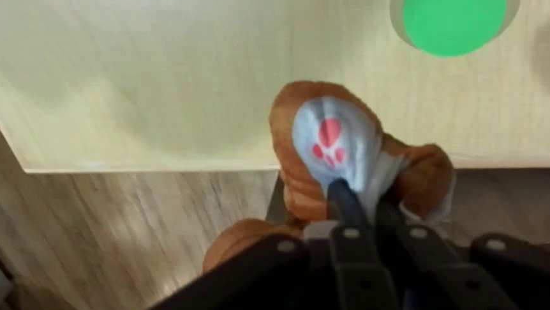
[INFO] the surface at x=204, y=203 z-depth: 1.77 metres
[INFO] the surface at x=182, y=239 camera depth: 1.93 metres
[INFO] Euclidean the surface at x=30, y=245–the surface at x=205, y=228: 0.99 metres
[INFO] more distant of the surface at x=30, y=245 / the surface at x=159, y=230: the surface at x=30, y=245
[INFO] the surface at x=73, y=82 depth (from camera): 0.49 metres
